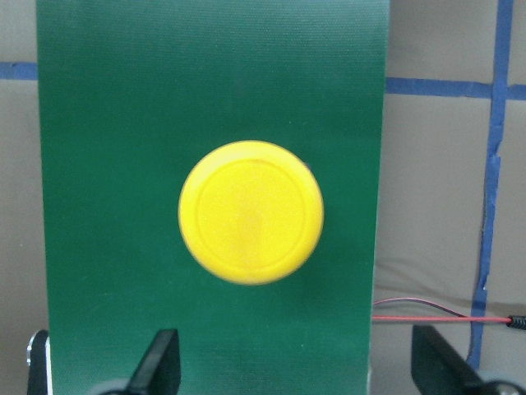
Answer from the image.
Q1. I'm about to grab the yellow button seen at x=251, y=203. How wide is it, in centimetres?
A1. Somewhere near 5.3 cm.

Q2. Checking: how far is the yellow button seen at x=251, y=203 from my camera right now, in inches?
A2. I'd say 5.3 in.

